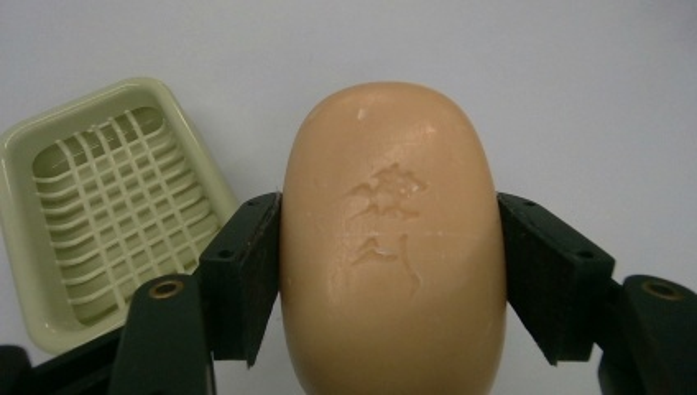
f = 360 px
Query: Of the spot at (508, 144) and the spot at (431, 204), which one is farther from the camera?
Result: The spot at (508, 144), it's more distant.
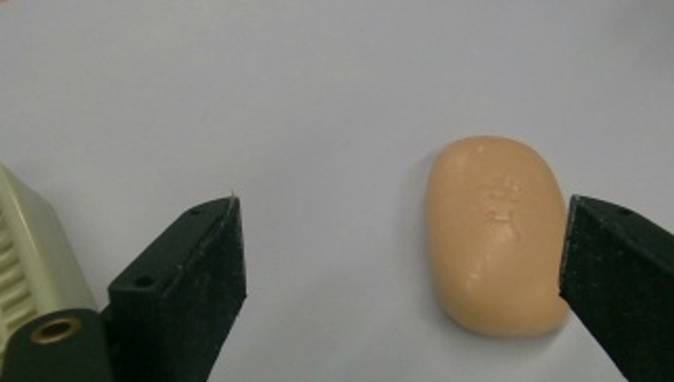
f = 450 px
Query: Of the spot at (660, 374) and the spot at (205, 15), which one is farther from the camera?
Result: The spot at (205, 15), it's more distant.
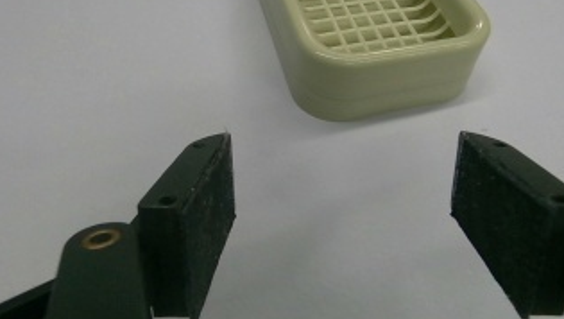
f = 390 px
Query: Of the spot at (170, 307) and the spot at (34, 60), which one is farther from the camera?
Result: The spot at (34, 60), it's more distant.
